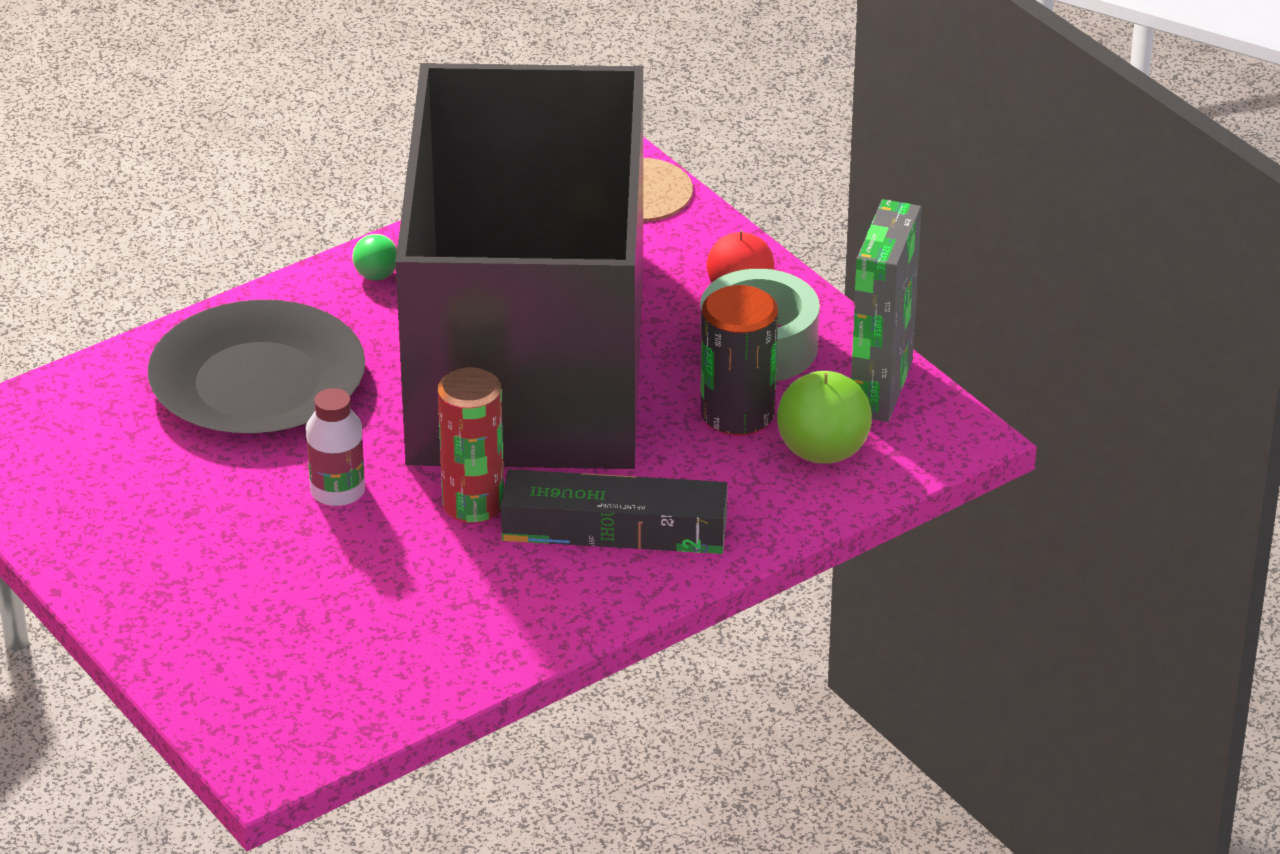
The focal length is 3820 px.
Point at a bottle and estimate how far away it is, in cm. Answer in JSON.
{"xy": [335, 450], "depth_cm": 324.2}
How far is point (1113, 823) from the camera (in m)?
4.031
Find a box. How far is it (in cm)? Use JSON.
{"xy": [614, 511], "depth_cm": 321.3}
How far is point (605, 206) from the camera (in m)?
3.503
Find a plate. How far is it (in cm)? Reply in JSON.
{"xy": [254, 365], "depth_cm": 342.6}
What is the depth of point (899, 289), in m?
3.296
